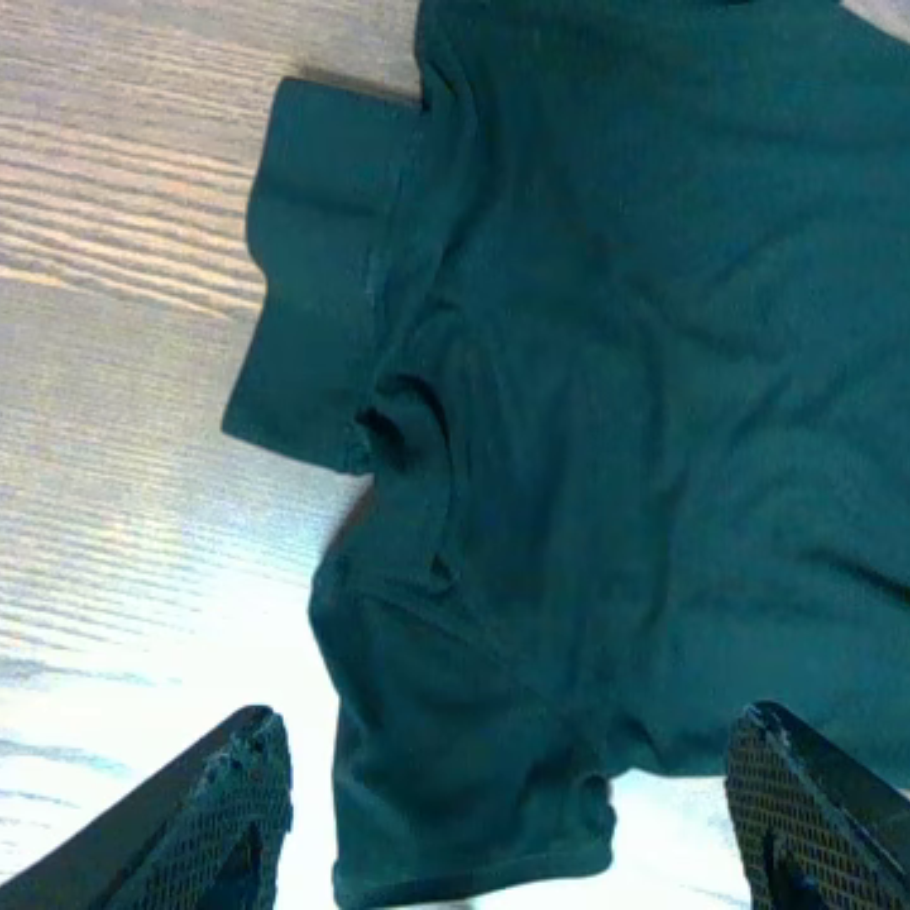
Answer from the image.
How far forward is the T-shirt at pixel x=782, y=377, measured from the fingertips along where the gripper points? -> 35.2 centimeters
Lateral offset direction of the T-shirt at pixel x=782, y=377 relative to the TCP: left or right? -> right
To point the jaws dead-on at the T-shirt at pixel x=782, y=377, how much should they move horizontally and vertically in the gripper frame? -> right by 14.9 centimeters, down by 8.8 centimeters
